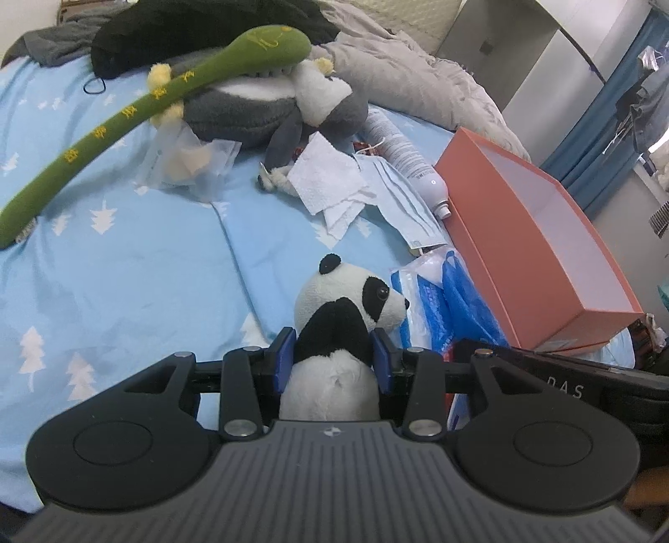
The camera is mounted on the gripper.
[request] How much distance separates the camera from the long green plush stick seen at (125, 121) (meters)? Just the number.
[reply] 0.238
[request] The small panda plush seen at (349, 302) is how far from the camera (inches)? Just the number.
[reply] 6.0
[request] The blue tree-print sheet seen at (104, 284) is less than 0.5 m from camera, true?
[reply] Yes
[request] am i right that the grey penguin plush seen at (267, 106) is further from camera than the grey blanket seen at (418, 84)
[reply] No
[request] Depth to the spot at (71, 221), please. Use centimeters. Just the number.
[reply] 22.2
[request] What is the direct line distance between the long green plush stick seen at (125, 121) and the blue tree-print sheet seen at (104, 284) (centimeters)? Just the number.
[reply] 16.3
